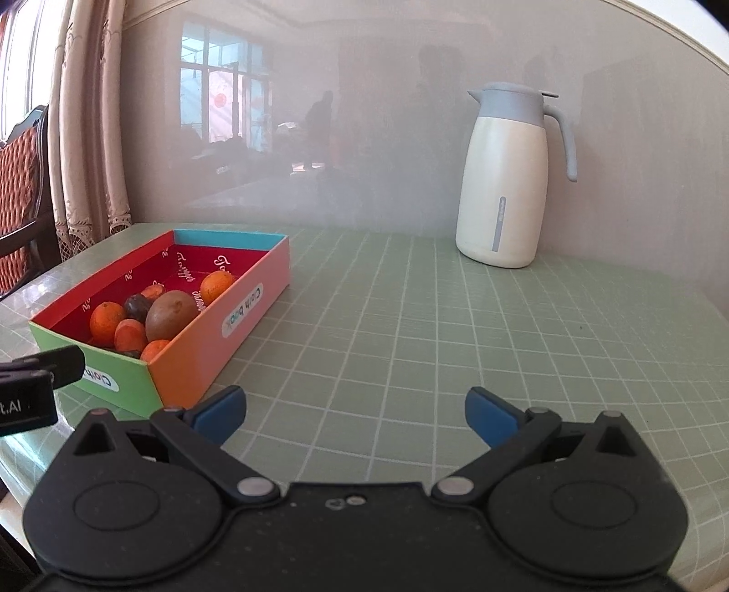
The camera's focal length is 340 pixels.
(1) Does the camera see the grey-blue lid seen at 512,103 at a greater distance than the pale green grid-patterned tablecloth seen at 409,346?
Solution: Yep.
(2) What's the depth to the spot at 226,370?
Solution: Close to 254 millimetres.
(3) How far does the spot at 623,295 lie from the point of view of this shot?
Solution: About 396 millimetres.
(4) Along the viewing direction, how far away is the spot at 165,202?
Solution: 661 millimetres.
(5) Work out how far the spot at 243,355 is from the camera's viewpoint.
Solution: The spot at 243,355 sits about 271 millimetres away.
